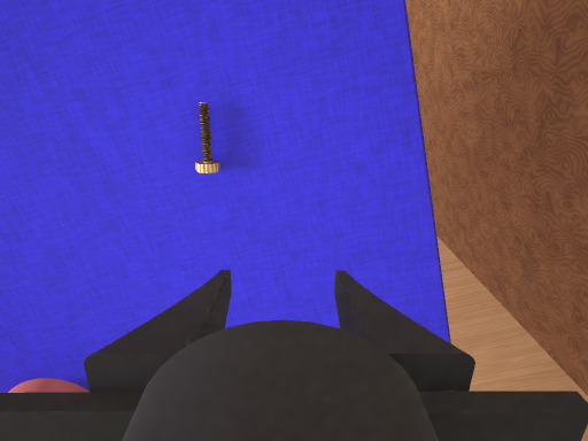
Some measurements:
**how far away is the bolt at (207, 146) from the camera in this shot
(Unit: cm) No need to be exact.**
22

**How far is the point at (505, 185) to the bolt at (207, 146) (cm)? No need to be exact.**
43

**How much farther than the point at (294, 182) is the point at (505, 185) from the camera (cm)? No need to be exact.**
26

